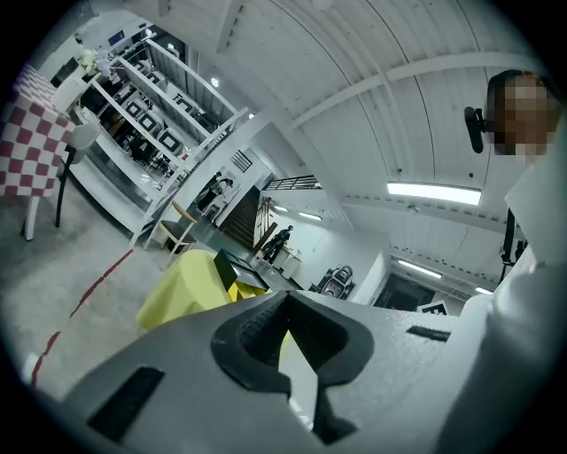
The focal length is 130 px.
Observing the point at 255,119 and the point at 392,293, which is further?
the point at 392,293

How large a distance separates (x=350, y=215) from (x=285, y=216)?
9.927 feet

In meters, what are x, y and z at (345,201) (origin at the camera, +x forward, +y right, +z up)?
(3.129, 1.508, 0.600)

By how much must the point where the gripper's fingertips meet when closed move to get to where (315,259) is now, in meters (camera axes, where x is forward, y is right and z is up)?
(4.119, 0.992, -1.038)

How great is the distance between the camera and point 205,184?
5.796ft

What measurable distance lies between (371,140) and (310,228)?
3.78 meters

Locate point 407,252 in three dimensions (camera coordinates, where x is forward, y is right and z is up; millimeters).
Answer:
(3143, 3669, -790)

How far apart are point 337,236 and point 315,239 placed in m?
0.81

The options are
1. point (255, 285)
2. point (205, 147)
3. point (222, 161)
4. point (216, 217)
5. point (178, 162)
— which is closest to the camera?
point (255, 285)

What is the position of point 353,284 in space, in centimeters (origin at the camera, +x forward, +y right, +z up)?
(309.7, 175.8, -151.1)

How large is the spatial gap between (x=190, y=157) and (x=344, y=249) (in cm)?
412.4

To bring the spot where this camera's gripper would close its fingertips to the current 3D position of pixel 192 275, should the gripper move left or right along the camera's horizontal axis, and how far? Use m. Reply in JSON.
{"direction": "left", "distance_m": 0.345}

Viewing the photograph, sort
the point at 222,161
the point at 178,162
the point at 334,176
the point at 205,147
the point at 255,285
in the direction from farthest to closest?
the point at 334,176
the point at 222,161
the point at 205,147
the point at 178,162
the point at 255,285

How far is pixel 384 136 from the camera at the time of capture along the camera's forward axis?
140.2 centimetres

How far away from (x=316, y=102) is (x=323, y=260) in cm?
392.4

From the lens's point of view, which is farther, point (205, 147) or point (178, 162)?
point (205, 147)

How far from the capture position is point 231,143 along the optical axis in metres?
1.78

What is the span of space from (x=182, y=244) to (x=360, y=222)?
4201 millimetres

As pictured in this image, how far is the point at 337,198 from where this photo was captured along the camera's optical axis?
3.19m

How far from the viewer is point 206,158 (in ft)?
5.33

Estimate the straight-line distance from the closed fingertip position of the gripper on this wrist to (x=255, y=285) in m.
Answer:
0.54

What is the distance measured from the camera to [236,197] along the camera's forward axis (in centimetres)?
416.1

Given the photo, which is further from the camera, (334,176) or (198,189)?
(334,176)

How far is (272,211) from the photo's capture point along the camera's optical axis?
17.619ft

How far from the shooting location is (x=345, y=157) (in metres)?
2.22

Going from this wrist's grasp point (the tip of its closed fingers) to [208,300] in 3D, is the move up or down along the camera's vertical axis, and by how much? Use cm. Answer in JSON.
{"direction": "down", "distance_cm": 18.4}

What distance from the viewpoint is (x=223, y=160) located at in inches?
71.20
